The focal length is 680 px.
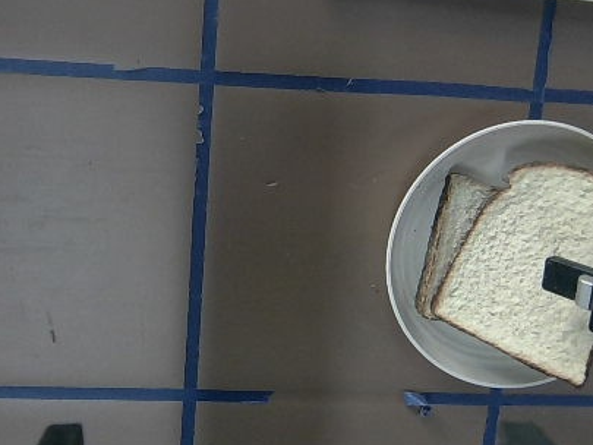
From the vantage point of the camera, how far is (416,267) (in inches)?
20.26

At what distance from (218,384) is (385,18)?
0.970 feet

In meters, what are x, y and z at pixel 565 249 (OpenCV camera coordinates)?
(0.188, 0.019, 0.498)

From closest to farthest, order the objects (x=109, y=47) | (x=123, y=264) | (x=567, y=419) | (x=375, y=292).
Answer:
1. (x=109, y=47)
2. (x=123, y=264)
3. (x=375, y=292)
4. (x=567, y=419)

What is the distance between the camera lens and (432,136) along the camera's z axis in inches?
19.86

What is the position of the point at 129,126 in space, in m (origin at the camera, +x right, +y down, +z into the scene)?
(-0.117, -0.067, 0.466)

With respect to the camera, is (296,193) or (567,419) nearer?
(296,193)

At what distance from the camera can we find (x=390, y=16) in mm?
480

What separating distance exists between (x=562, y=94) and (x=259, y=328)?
0.282 m

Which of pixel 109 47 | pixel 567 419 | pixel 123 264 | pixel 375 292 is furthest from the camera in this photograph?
pixel 567 419

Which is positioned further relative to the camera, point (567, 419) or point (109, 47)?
point (567, 419)

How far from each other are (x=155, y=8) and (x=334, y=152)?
162mm

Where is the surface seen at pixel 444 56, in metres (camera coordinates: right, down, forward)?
(0.105, -0.119, 0.493)

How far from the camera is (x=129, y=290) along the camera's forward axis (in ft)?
1.612

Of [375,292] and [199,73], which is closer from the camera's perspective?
[199,73]

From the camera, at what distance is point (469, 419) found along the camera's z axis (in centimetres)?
56.1

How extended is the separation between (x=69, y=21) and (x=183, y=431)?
0.314m

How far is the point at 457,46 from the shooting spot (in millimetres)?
493

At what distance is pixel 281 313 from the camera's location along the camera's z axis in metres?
0.515

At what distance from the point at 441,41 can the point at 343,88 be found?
0.077 metres

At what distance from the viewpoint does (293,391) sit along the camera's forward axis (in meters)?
0.530

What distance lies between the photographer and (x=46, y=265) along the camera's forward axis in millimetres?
477

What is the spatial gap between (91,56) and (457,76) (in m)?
0.259
